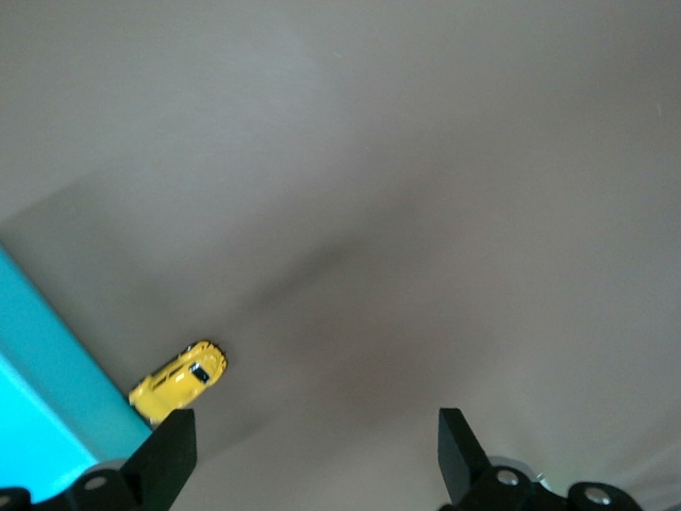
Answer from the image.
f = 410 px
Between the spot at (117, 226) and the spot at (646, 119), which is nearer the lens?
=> the spot at (117, 226)
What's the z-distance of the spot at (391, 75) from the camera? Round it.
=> around 40 centimetres
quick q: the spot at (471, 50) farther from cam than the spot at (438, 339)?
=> nope
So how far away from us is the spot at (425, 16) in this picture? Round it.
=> around 39 centimetres
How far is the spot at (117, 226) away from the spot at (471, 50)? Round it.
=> around 39 centimetres
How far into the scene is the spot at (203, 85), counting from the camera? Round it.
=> around 37 centimetres
